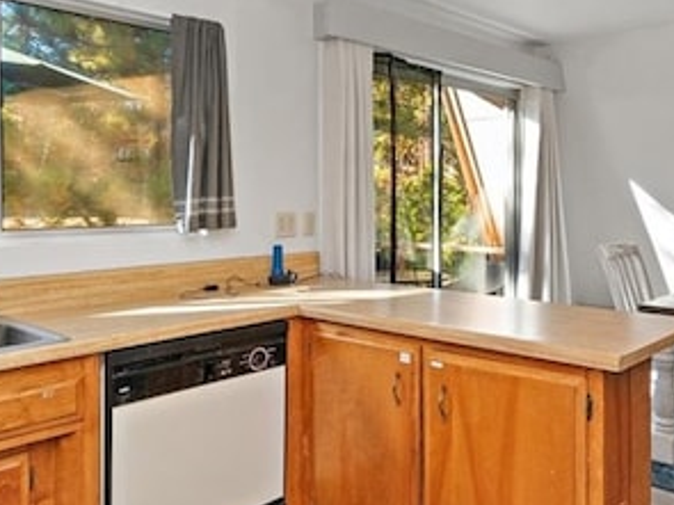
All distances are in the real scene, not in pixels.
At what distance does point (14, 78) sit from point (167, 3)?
0.67 metres

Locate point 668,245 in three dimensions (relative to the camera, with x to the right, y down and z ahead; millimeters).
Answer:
(2325, -47, 4262)

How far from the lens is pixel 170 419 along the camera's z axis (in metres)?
2.18

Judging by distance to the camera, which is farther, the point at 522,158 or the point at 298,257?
the point at 522,158

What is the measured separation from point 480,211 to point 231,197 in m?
2.29

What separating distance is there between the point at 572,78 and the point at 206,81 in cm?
306

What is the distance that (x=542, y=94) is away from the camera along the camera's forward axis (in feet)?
15.4

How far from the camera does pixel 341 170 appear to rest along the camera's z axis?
3.33 meters

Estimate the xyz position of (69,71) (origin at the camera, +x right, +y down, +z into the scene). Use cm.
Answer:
(-103, -72, 273)

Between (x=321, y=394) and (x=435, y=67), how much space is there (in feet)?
8.00

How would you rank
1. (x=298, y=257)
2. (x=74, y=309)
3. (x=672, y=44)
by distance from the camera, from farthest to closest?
(x=672, y=44) → (x=298, y=257) → (x=74, y=309)

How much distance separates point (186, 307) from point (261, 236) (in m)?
0.72

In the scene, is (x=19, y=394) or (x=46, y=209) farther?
(x=46, y=209)

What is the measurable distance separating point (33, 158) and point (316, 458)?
154cm

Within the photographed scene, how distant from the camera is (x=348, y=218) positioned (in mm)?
3376

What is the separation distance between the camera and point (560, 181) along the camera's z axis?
486 centimetres

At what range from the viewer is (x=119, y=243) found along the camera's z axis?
2767 mm

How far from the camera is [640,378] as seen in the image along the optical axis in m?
1.68

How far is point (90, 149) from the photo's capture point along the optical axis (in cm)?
279

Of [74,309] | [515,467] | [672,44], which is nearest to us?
[515,467]

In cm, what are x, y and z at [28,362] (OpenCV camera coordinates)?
(-80, 28, 191)

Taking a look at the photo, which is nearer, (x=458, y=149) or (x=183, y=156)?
(x=183, y=156)

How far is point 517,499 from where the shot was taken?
1756mm
